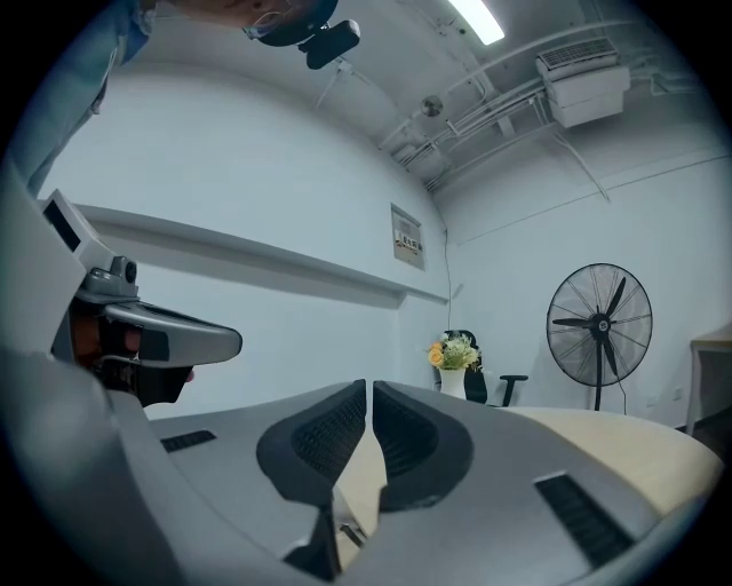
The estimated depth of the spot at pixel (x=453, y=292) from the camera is 1.880 m.
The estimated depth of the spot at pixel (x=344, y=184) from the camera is 1.154 m.
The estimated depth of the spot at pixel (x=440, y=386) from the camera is 1.484 m.
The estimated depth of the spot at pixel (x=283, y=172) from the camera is 0.846 m.
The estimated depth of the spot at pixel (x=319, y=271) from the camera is 1.061 m.
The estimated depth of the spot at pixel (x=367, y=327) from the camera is 1.215 m.
